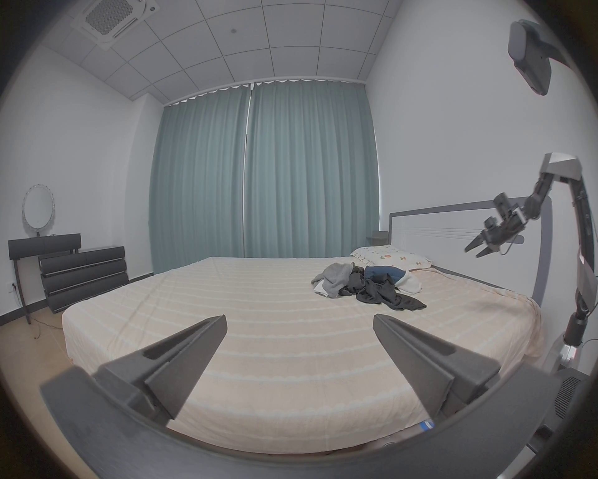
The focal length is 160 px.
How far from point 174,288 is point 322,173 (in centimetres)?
183.4

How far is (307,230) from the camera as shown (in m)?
1.916

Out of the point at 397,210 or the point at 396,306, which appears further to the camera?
the point at 397,210

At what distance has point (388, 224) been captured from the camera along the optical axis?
1.709m

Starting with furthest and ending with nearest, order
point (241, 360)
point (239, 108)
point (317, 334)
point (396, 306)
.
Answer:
point (239, 108) > point (396, 306) > point (317, 334) > point (241, 360)

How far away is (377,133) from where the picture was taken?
68.37 inches

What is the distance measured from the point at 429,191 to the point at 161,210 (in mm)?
3182

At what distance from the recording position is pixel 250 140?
6.038 ft

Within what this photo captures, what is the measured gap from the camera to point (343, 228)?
1.930 m

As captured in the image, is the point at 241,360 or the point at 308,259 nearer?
the point at 241,360

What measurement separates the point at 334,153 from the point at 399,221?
1.128 metres

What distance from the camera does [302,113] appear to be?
180.9 cm

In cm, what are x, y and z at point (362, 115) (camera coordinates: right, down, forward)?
(89.2, -170.9, 179.7)

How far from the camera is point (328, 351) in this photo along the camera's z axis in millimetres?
358

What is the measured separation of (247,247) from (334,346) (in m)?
1.731

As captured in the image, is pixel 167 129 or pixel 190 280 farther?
pixel 167 129

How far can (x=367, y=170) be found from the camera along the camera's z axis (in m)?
1.867

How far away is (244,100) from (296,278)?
2476 millimetres

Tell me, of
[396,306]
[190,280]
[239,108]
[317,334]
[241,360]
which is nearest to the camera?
[241,360]

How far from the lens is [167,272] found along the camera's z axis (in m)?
0.976

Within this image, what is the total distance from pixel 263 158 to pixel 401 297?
197.7 cm

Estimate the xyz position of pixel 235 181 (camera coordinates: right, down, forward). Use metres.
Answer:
(-0.786, -0.728, 1.882)

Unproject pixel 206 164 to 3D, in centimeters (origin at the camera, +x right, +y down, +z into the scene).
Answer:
(-123.3, -100.0, 186.7)
